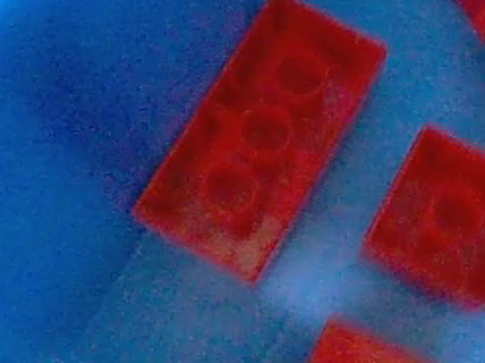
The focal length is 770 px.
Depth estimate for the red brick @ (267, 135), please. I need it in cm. About 17.8 centimeters.
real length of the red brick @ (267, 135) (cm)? close to 6.3 centimeters
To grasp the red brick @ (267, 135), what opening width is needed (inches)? Just about 1.3 inches.
